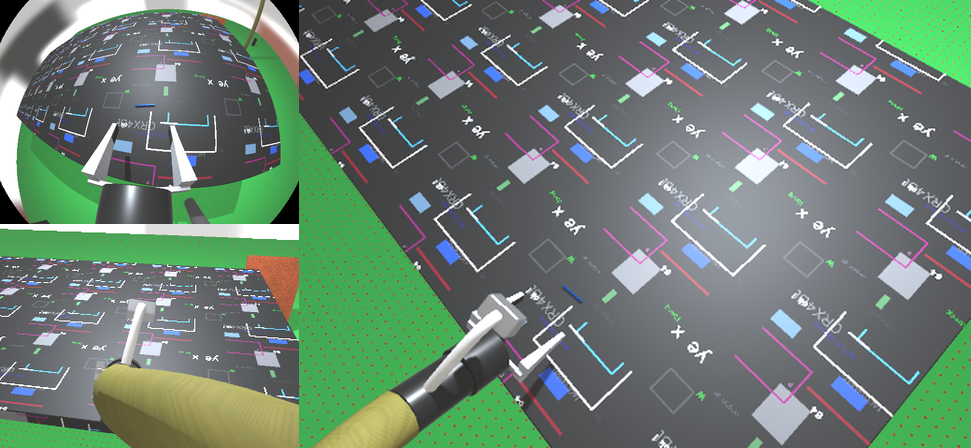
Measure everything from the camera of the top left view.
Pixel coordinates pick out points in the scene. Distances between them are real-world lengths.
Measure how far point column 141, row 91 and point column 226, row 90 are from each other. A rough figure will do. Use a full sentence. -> The distance separating point column 141, row 91 and point column 226, row 90 is roughly 0.21 metres.
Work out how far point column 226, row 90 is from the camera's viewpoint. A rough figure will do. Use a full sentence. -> The distance between the lens and point column 226, row 90 is 0.20 metres.
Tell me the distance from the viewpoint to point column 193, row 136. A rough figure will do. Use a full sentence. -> The z-distance from the camera to point column 193, row 136 is 0.18 metres.
